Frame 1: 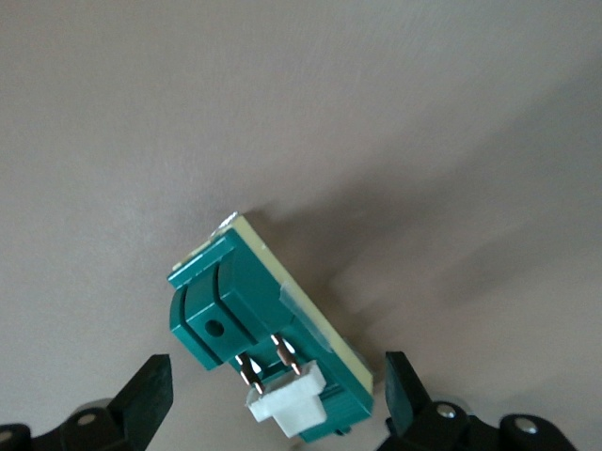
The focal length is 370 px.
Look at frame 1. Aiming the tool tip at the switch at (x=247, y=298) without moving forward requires 1.3 cm left and 3.1 cm up.
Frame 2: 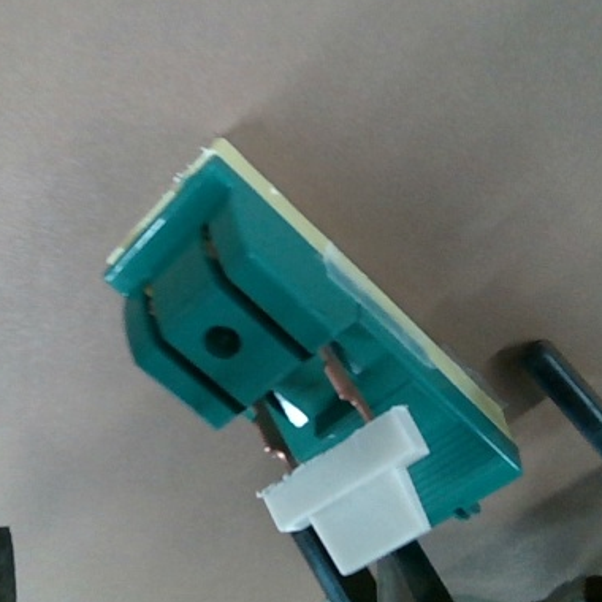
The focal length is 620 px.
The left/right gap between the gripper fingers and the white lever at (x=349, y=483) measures 3.7 cm right.
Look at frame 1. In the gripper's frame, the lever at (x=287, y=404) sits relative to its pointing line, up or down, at 2.1 cm down.
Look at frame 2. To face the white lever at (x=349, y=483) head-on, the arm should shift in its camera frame up.
